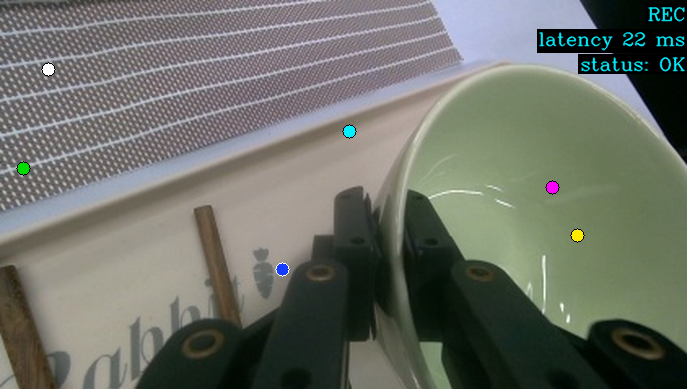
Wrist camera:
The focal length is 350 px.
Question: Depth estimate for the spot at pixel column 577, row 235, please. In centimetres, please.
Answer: 15.7

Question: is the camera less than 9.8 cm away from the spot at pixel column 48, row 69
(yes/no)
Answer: no

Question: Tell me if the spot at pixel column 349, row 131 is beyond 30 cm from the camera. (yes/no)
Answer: no

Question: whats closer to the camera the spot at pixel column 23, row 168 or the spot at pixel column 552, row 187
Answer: spot at pixel column 23, row 168

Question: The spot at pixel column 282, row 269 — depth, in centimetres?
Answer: 14.9

